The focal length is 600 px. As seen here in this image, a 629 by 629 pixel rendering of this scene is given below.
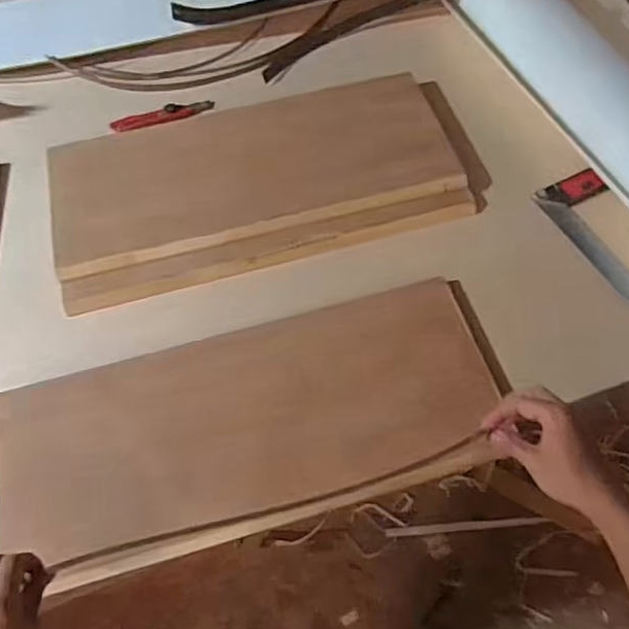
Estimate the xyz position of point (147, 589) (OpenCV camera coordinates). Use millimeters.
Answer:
(-383, 632, 1380)

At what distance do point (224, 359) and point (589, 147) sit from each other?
24.37 inches

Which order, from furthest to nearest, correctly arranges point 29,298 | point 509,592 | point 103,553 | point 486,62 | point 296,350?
point 509,592 > point 486,62 > point 29,298 > point 296,350 > point 103,553

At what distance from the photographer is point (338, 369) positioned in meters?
0.755

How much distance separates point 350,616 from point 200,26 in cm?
125.3

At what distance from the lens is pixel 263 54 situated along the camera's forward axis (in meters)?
1.126

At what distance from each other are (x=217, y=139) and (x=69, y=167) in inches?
9.05

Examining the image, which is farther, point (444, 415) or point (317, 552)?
point (317, 552)

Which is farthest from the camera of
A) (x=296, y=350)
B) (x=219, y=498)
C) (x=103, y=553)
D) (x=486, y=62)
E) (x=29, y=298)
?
(x=486, y=62)

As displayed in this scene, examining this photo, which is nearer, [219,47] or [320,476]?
[320,476]

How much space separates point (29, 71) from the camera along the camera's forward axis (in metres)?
1.079

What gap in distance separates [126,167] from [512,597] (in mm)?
1192

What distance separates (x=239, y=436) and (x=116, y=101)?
0.671 metres

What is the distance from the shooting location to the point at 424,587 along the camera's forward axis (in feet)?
4.537

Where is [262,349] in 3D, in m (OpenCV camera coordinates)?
(-0.064, 0.043, 0.745)

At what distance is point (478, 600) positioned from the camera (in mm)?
1348

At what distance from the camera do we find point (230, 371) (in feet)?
2.402

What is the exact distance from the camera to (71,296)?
0.812 meters

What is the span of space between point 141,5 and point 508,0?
0.631 metres

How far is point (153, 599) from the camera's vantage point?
137.4cm

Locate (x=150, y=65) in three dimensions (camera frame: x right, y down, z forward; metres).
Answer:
(-0.299, -0.452, 1.099)

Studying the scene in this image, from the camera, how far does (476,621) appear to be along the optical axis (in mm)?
1336

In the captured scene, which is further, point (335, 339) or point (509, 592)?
point (509, 592)
